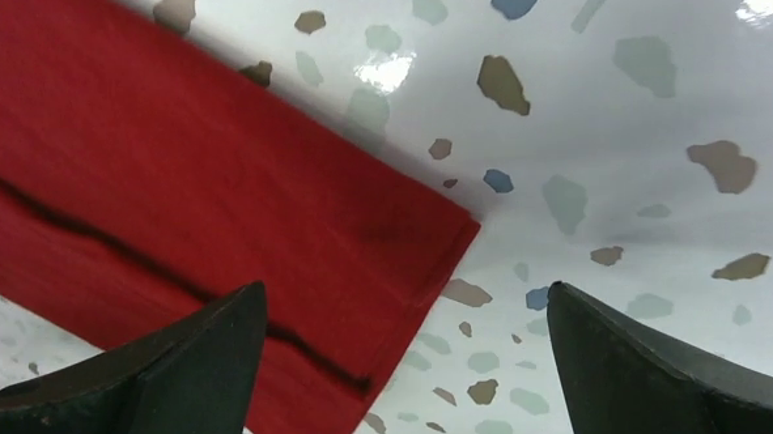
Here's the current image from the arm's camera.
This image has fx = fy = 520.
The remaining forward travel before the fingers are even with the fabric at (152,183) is 0.066 m.
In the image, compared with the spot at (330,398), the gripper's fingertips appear higher.
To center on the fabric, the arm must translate left.
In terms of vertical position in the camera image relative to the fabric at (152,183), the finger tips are further down.
